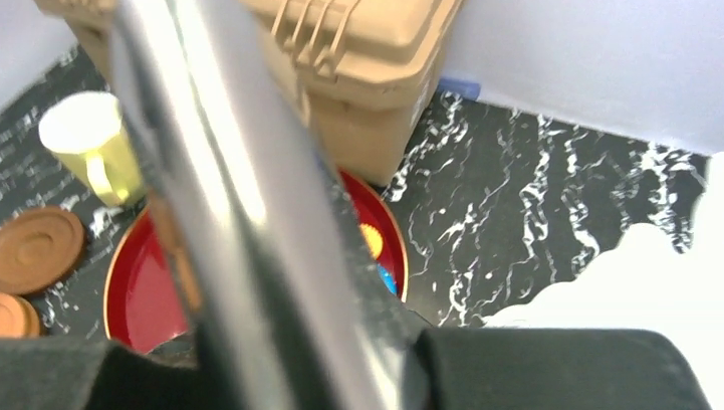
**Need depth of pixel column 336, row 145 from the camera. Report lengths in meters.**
about 0.478 m

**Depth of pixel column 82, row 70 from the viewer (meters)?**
about 0.641 m

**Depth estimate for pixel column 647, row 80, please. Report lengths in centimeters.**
about 52.4 cm

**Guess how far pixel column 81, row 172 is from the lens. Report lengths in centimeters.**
about 43.0 cm

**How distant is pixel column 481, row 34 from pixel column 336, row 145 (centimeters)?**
about 24.4 cm

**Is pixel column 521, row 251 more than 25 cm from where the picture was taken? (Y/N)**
Y

